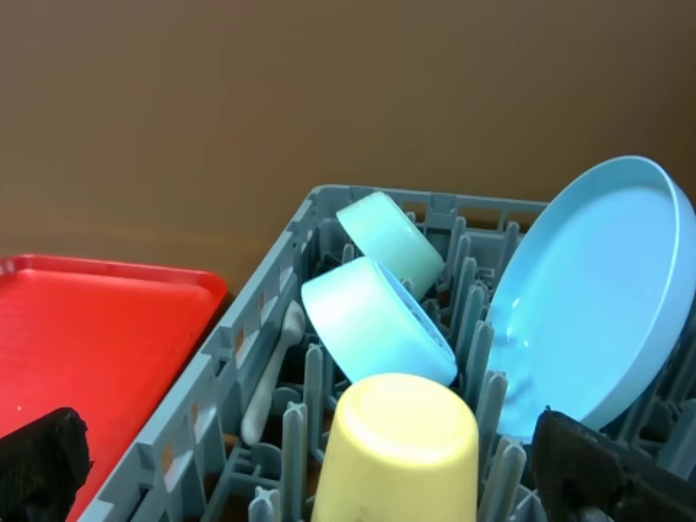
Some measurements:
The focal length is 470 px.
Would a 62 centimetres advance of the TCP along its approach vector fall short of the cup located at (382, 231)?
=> nope
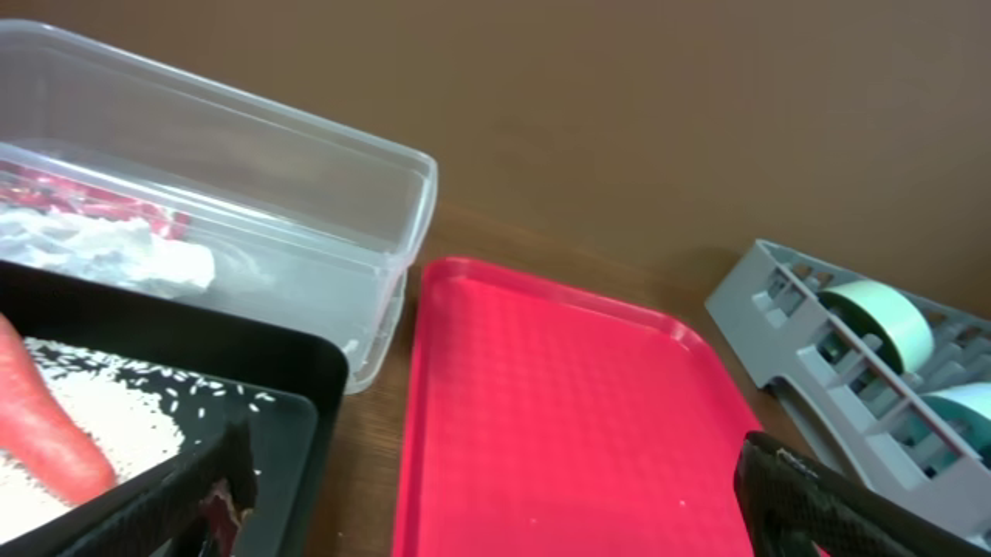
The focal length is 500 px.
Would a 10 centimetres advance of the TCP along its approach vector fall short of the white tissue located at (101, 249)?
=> yep
